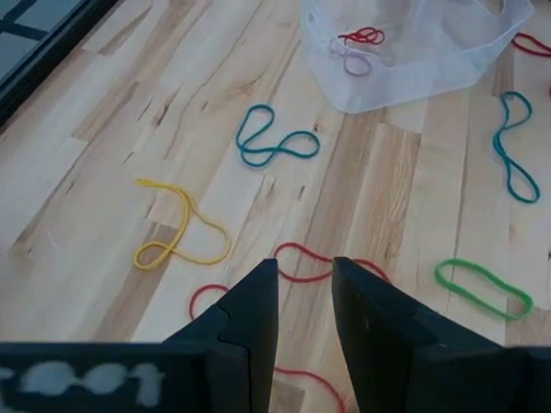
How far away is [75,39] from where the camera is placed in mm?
434

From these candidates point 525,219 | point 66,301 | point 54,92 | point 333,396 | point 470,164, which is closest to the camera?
point 333,396

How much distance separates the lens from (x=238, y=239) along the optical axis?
0.314m

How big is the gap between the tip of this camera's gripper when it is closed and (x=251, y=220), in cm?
21.6

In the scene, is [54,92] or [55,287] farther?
[54,92]

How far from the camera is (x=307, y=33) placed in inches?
17.43

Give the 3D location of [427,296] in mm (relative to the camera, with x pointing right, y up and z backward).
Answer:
(120, -71, -292)

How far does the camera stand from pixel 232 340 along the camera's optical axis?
0.200ft

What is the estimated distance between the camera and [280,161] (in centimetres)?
35.5

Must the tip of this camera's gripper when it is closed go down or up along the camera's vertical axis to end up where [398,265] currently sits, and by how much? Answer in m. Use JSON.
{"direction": "down", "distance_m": 0.028}

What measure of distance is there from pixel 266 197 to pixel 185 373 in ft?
0.987

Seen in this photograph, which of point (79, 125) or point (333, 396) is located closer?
point (333, 396)

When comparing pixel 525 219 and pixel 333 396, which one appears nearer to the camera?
pixel 333 396

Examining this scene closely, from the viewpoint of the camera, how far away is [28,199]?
0.332 metres

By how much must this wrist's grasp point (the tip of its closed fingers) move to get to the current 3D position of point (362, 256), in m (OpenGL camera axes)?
(0.062, -0.021, -0.199)

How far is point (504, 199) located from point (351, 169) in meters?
0.141

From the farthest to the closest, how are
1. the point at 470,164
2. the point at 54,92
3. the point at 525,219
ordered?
the point at 54,92, the point at 470,164, the point at 525,219

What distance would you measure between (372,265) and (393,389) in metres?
0.245

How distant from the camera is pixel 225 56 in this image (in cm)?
42.9

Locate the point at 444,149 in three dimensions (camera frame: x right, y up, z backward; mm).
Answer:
(166, 56, -364)

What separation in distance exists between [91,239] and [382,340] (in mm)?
301

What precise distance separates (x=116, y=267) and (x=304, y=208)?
0.165 m

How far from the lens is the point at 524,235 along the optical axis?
12.54 inches

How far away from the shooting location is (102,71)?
414mm

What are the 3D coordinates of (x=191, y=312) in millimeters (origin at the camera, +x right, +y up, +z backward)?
(-65, -81, -284)

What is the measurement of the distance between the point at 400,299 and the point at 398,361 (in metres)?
0.017

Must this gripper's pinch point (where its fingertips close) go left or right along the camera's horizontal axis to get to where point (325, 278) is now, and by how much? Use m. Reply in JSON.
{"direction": "right", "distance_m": 0.030}
